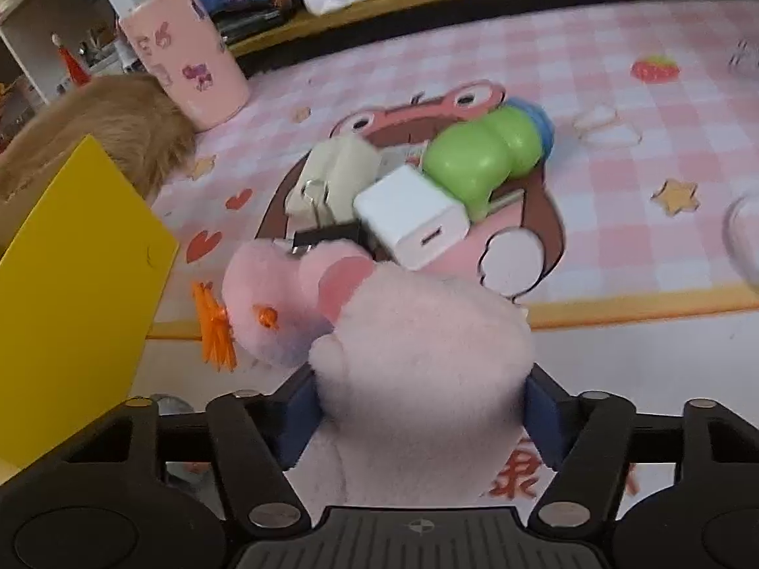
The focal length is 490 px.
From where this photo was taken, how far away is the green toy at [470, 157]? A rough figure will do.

26 centimetres.

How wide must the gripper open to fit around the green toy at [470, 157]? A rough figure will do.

4 centimetres.

